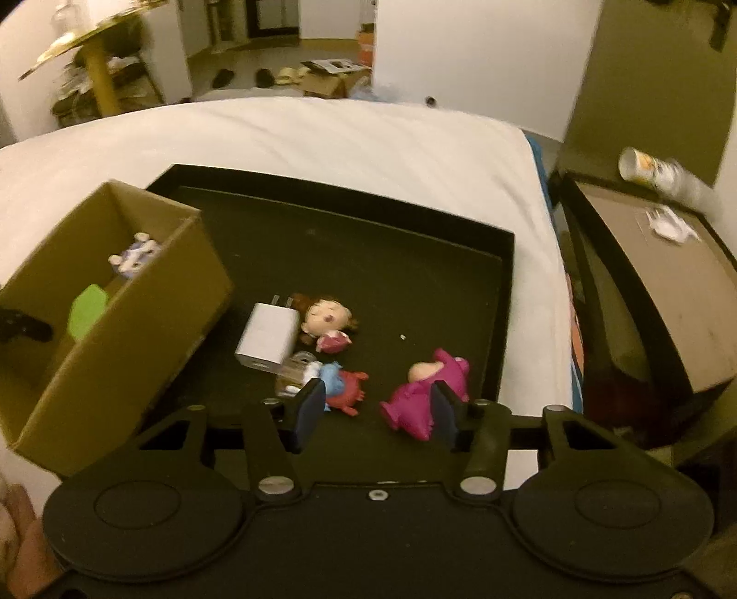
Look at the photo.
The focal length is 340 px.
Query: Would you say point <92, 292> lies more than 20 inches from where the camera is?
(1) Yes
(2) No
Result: 2
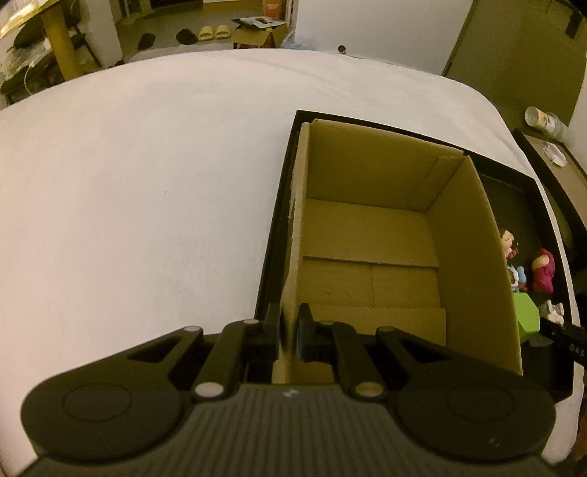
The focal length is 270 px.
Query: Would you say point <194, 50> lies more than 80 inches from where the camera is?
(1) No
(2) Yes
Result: 1
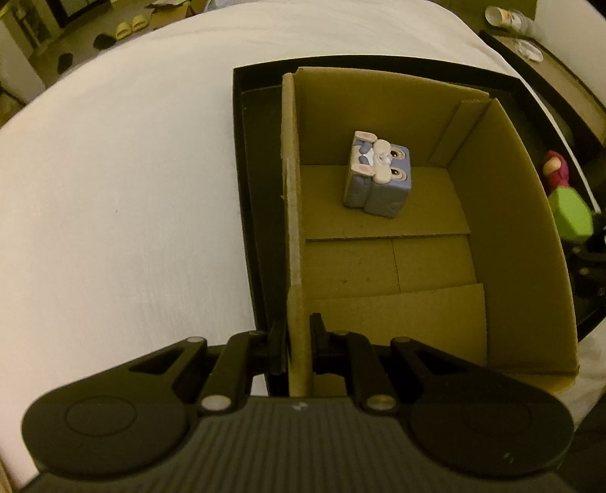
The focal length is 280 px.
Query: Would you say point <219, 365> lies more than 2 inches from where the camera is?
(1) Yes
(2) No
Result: 1
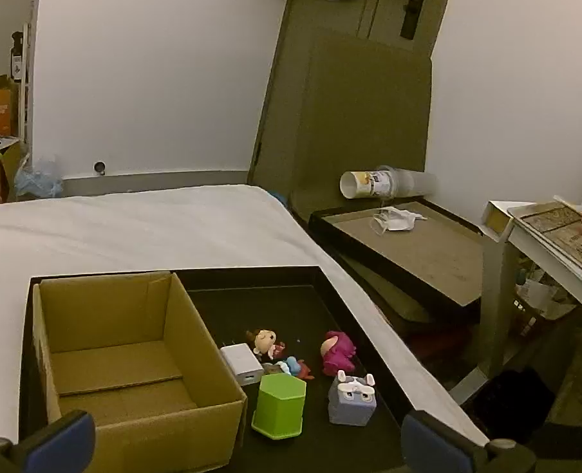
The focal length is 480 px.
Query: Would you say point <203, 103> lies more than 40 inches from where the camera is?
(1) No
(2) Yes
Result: 2
